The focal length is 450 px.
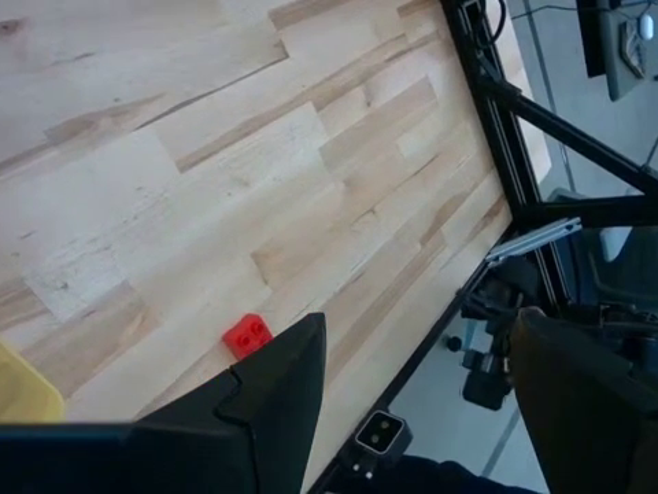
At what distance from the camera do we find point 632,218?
566 millimetres

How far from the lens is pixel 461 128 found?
0.612m

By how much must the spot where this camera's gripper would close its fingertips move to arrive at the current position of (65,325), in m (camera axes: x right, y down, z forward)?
(-0.199, 0.033, 0.211)

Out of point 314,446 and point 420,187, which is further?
point 420,187

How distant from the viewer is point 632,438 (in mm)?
57

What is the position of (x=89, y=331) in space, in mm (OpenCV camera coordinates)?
(-166, 59, 328)

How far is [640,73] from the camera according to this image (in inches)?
36.18

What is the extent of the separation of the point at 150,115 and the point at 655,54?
3.901 feet

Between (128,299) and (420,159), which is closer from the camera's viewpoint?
(128,299)

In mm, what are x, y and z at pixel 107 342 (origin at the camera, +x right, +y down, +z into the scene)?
(-157, 68, 335)

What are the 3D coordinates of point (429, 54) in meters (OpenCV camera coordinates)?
(0.132, -0.251, 0.568)

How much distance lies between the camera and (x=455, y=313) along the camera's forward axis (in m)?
0.601

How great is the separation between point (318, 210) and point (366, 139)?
10.7 cm

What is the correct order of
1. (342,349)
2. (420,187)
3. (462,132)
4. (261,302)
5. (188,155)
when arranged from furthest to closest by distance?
(462,132), (420,187), (342,349), (261,302), (188,155)

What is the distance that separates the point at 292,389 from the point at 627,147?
13.251ft

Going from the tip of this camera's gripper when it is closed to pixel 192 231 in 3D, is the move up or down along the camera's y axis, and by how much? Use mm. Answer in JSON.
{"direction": "up", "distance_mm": 33}

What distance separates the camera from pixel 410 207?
54.3cm

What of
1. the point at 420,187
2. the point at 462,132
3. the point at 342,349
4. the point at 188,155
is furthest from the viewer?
the point at 462,132

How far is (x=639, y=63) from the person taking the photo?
2.991 feet

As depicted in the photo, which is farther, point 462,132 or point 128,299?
point 462,132

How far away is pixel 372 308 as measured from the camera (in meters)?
0.501

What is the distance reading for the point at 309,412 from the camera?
0.088 meters

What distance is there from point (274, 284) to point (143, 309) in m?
0.116

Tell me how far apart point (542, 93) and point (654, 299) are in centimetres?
139.2

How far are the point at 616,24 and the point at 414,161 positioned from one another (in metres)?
0.648

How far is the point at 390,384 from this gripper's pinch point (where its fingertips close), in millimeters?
437

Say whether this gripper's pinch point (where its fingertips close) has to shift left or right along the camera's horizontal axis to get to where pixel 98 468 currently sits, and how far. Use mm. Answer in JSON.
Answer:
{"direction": "left", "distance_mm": 41}
